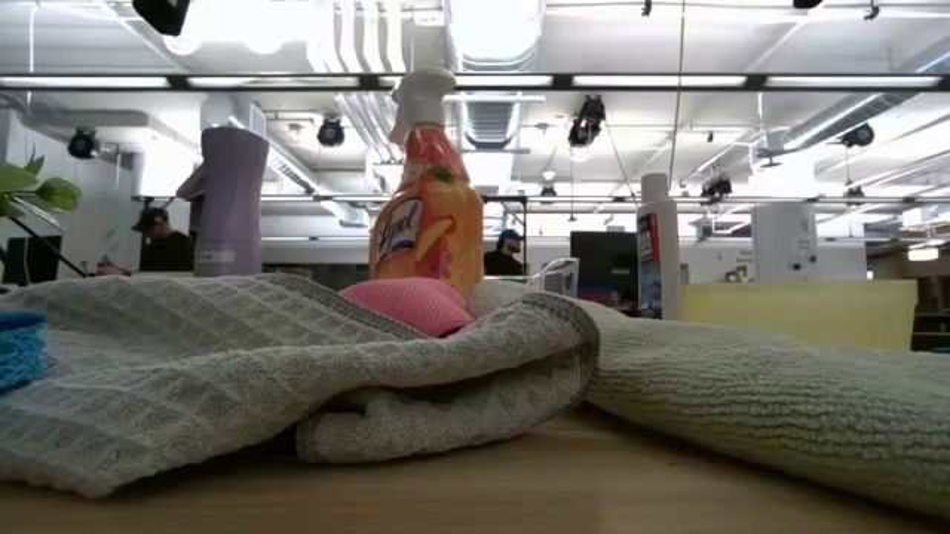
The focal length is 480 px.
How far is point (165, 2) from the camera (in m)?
0.47
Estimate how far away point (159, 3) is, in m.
0.47
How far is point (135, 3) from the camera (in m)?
0.45
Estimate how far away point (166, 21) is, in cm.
46.4
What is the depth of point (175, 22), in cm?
48.2
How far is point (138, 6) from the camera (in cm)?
45.0
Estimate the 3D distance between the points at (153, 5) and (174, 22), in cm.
2.1
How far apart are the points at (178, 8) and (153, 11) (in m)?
0.04
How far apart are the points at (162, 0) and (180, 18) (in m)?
0.02
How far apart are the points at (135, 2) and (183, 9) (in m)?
0.04
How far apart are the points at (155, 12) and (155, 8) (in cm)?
2.3
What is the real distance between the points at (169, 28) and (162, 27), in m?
0.007
